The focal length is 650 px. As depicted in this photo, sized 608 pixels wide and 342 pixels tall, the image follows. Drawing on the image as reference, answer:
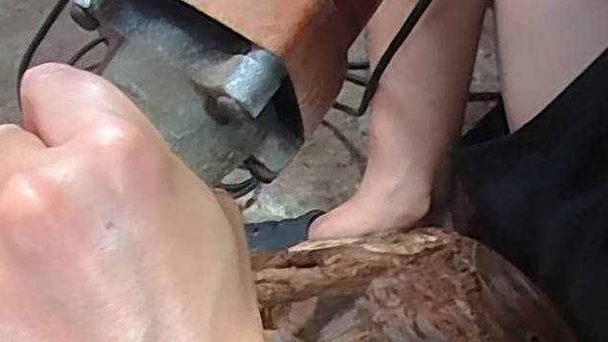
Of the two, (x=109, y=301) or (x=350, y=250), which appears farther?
(x=350, y=250)

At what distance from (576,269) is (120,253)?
1.241 ft

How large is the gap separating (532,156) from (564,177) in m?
0.02

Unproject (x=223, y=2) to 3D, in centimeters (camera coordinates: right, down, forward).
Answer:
(-2.1, -4.1, 16.0)

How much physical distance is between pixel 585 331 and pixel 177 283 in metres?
0.38

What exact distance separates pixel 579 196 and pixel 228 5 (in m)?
0.35

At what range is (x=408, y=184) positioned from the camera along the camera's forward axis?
1.746 ft

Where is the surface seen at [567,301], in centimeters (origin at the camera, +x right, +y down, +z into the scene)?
(16.9, 8.7, 45.2)

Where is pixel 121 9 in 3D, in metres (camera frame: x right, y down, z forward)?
(-0.049, -0.043, 0.169)

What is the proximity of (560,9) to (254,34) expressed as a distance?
320 millimetres

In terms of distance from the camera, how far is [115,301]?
5.32 inches

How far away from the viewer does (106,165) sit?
13.6cm

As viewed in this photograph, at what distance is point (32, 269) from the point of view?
0.13 m

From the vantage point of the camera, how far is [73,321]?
0.13 metres

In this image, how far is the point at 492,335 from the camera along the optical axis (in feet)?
1.28

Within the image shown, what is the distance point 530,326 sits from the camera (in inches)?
16.92

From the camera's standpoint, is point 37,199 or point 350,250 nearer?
point 37,199

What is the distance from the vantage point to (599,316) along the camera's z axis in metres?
0.44

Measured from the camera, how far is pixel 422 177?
0.53 metres

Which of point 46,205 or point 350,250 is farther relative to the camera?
point 350,250

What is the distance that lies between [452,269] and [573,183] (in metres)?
0.10
